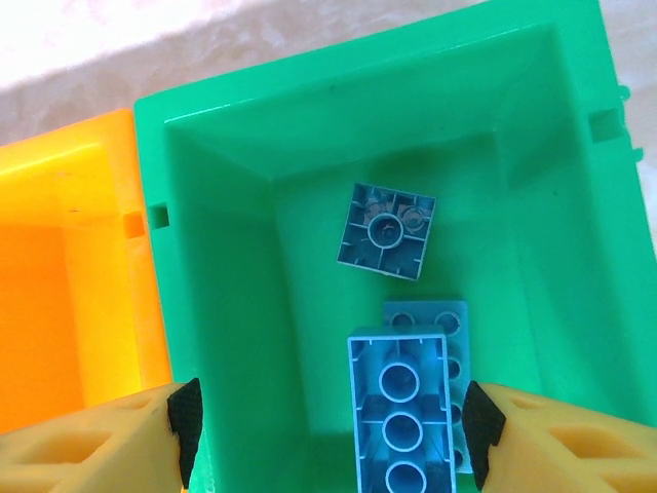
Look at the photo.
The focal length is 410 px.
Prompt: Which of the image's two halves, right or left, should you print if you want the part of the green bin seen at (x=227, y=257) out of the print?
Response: right

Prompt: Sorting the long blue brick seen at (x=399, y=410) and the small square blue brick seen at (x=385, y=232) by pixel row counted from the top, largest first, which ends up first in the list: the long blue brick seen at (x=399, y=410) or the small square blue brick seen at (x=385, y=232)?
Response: the long blue brick

